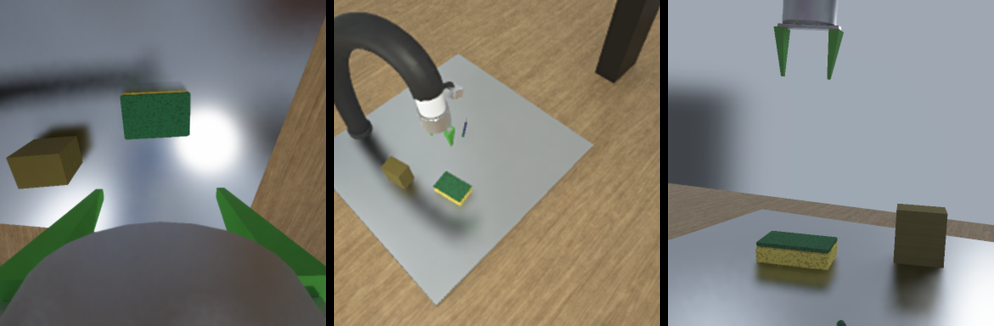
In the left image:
Prompt: Camera distance of the block seen at 46,162 (millimetres)?
Response: 318 mm

Prompt: Camera distance of the sponge seen at 156,114 (millimetres)?
Response: 350 mm

Prompt: Camera distance of point 276,18 (millimetres)?
Response: 331 mm

Prompt: Camera distance of point 182,108 (millimetres)?
Response: 348 mm

Prompt: Camera distance of point 188,60 (millimetres)?
Response: 348 mm

Prompt: Camera distance of point 232,91 (millimetres)?
Response: 372 mm

